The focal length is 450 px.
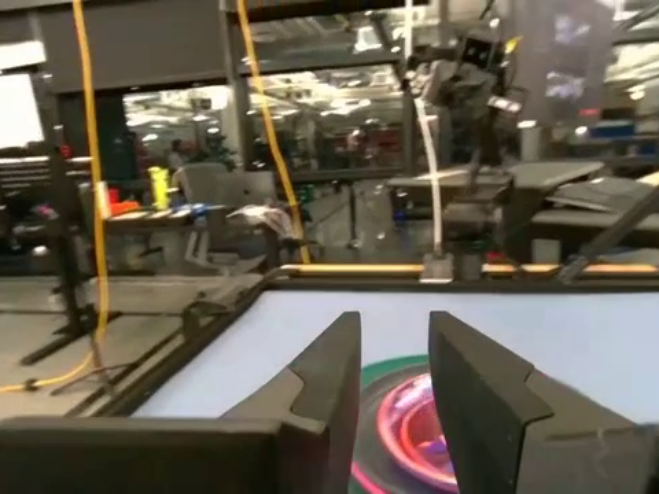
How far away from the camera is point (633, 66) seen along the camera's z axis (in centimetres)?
320.1

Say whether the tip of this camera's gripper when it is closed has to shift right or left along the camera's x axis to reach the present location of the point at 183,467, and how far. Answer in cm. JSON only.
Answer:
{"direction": "left", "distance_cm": 2.7}

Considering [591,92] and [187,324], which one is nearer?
[187,324]

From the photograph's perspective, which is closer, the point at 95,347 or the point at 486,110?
the point at 486,110

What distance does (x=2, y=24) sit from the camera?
302.5 cm

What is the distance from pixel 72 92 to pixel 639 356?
11.532 feet

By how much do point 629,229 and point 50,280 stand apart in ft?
13.84

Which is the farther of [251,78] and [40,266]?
[40,266]

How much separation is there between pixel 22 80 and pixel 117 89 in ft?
1.99

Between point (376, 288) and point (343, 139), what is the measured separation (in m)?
2.87

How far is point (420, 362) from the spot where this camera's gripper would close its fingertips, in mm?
351

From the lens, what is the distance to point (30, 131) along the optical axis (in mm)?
3157

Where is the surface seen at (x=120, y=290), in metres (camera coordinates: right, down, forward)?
(-1.653, 0.344, 3.586)

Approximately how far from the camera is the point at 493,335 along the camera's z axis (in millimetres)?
572

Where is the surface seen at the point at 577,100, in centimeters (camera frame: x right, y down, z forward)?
(72.9, -43.0, 126.7)

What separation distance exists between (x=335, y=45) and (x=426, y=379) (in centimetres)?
326.4

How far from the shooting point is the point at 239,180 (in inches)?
98.18

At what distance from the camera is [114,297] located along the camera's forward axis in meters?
3.44

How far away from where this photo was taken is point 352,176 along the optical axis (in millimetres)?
3497

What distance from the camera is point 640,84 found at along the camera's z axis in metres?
3.23

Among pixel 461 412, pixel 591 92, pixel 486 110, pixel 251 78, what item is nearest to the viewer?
pixel 461 412

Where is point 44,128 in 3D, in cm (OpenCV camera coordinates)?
(-195.7, -81.7, 313.9)

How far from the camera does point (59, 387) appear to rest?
218.1 cm

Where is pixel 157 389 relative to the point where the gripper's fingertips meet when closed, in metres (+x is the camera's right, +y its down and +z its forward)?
(-0.208, 0.139, 0.395)

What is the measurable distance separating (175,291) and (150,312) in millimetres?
399

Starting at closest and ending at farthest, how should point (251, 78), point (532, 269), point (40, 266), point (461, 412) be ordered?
point (461, 412) < point (532, 269) < point (251, 78) < point (40, 266)

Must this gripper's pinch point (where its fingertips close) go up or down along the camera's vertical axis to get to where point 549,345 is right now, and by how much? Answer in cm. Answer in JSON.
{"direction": "down", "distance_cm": 10.1}
